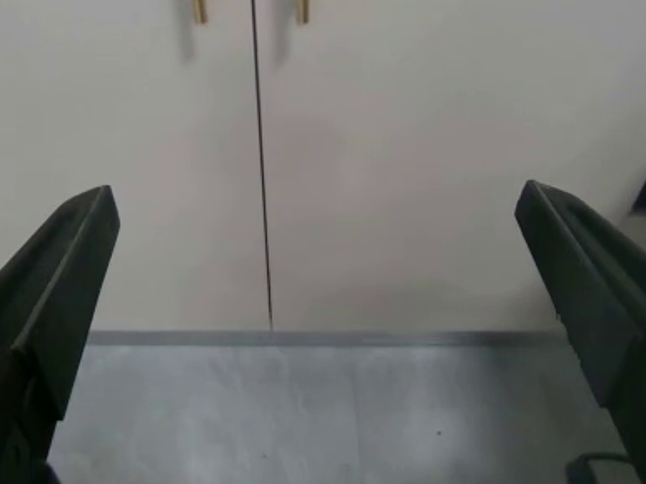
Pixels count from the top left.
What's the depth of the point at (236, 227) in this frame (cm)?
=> Around 62.1 centimetres
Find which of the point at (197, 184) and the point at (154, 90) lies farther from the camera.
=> The point at (197, 184)
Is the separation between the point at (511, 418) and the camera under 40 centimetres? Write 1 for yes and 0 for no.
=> 0
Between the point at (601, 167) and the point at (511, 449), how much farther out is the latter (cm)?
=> Around 21.0 centimetres
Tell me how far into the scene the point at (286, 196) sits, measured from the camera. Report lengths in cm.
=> Around 59.0 centimetres
